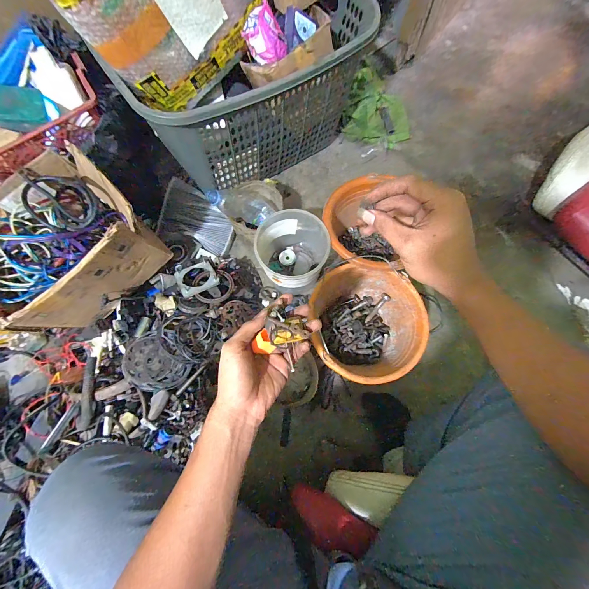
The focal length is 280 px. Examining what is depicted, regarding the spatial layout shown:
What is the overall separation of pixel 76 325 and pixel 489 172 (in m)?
1.264

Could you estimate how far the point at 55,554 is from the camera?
286 mm

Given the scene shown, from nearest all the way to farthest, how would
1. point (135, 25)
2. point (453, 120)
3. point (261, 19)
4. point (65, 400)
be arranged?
point (135, 25), point (261, 19), point (65, 400), point (453, 120)

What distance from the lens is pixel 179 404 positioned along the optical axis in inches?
24.95

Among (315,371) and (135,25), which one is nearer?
(135,25)

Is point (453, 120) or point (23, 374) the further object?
point (453, 120)

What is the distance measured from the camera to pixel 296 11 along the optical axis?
23.55 inches

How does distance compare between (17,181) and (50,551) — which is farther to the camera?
(17,181)

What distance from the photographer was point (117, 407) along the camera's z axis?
0.600m

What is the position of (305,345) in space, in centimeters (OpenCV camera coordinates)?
(1.2, 5.8, 32.3)

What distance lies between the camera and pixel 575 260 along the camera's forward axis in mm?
744

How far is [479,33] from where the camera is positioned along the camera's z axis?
1.070m

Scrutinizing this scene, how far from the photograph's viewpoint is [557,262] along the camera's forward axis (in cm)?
77.7

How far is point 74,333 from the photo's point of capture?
70.0 cm

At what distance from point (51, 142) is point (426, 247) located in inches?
29.00

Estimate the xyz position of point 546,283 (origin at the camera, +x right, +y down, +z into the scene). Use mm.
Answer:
(722, -31, 811)

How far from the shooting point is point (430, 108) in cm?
91.2

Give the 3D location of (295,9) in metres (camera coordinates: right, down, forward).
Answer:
(0.003, -0.596, 0.593)

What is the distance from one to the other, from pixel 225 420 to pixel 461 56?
148.3cm

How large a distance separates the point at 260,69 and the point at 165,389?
0.723 m

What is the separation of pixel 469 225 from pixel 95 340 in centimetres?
77.6

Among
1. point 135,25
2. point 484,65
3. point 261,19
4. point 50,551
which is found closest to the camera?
point 50,551
